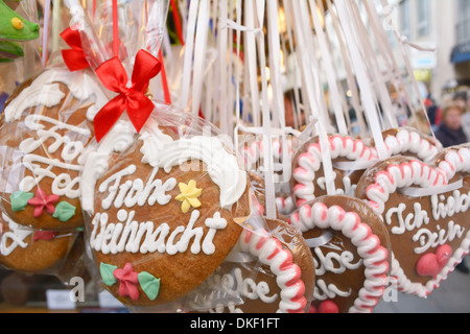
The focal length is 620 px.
* **the red ribbon seen at (125,93) physical width:** 0.05 meters
* **max-extent winner the red icing heart seen at (433,261) vs the white icing lettering seen at (153,235):** the white icing lettering
* **more distant of the red icing heart seen at (433,261) / the white icing lettering seen at (153,235):** the red icing heart
* **estimated depth of the red ribbon seen at (125,93):** 0.47 meters
